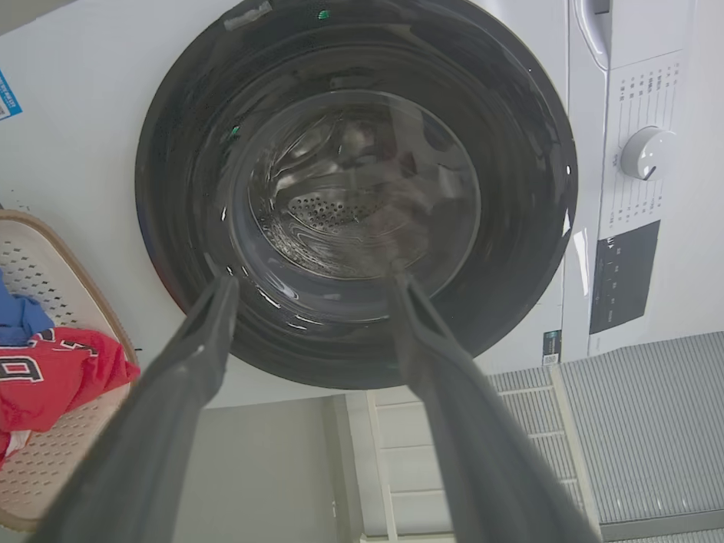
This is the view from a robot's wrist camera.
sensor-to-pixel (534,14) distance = 35.4 centimetres
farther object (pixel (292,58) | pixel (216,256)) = pixel (216,256)
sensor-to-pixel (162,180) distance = 39.8 centimetres
